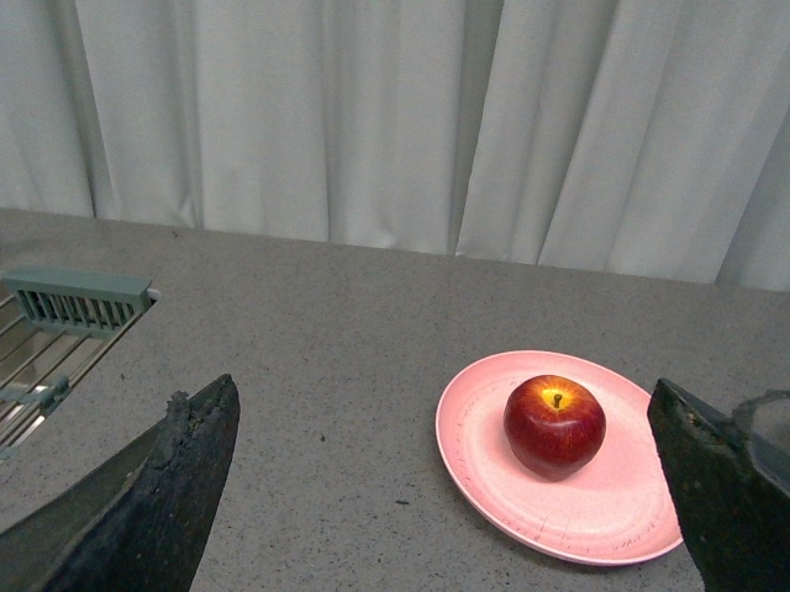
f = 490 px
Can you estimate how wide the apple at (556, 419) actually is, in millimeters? It's about 79 mm across.
